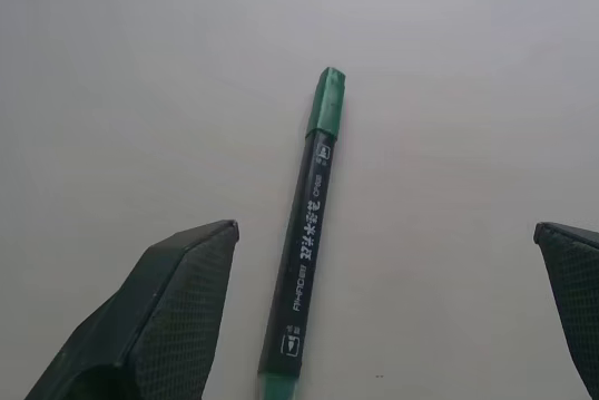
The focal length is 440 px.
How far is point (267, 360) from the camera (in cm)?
12.5
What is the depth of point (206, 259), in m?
0.083
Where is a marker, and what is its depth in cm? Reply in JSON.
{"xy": [306, 233], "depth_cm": 14.4}
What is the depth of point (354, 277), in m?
0.144
